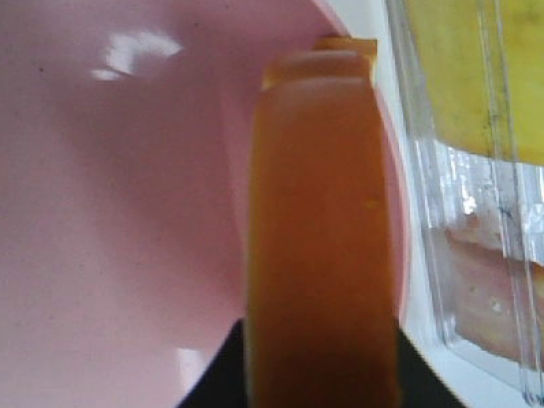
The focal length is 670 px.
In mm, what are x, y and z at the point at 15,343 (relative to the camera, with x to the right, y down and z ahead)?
(-66, 36, 182)

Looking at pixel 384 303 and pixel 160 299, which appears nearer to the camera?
pixel 384 303

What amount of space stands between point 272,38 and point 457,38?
6.6 cm

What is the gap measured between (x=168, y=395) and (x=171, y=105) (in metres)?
0.087

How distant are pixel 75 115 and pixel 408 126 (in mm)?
128

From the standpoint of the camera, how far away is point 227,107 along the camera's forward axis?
0.669ft

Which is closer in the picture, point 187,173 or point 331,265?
point 331,265

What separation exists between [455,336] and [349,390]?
211 millimetres

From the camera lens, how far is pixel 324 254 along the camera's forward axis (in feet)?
0.262

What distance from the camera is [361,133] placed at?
3.33 inches

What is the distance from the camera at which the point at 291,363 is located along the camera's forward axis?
0.257 feet

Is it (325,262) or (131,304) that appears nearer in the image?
(325,262)

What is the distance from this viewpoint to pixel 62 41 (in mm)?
177

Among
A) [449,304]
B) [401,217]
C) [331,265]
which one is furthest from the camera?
[449,304]

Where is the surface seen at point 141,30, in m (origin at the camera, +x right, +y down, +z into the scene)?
(-0.036, -0.048, 0.187)

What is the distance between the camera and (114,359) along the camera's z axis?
0.647 ft

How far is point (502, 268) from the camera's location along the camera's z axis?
0.236 meters

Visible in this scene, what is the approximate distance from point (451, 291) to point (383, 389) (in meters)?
0.198

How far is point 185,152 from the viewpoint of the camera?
0.200 metres

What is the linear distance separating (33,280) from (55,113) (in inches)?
1.73

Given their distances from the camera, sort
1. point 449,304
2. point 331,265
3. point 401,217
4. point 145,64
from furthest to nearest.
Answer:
point 449,304 > point 401,217 > point 145,64 > point 331,265

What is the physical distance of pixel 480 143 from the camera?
22.7 cm

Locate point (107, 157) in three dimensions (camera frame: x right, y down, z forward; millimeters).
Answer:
(-45, -13, 188)
